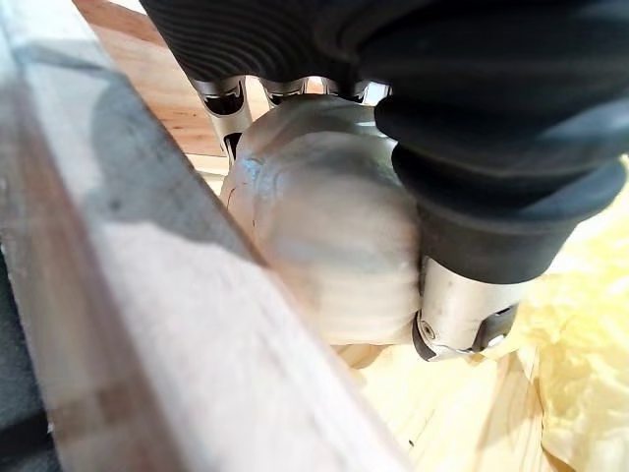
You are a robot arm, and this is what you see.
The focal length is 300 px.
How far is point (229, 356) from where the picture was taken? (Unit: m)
0.061 metres
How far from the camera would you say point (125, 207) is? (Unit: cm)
7.8 centimetres
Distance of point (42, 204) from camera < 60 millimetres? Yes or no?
No
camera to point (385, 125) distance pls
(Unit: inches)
2.5 inches
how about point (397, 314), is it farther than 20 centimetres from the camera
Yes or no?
No
